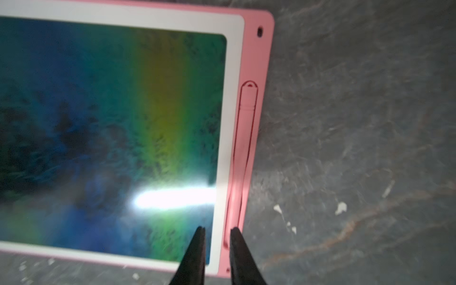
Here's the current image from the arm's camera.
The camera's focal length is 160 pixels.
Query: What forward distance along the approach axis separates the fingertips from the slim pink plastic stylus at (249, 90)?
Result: 3.6cm.
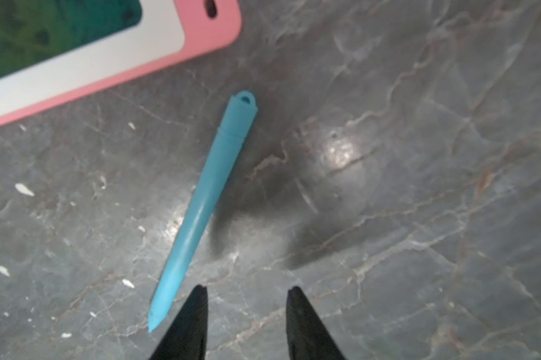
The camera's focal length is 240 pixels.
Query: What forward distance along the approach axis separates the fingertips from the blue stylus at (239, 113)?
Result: 1.1cm.
